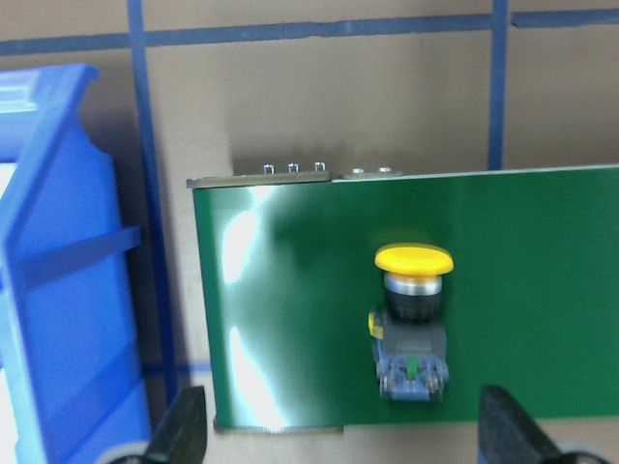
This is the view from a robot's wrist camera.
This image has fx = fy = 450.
Operator question: how far should I jog the arm left/right and up/down to center on the yellow-capped button near x=411, y=260?
41 millimeters to the right; 33 millimeters up

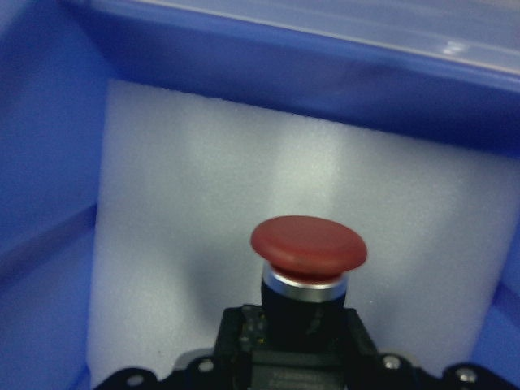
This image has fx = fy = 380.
Operator question: how far should I jog the arm left/right and up/down to center on the red-capped button?
4 millimeters to the right; 42 millimeters up

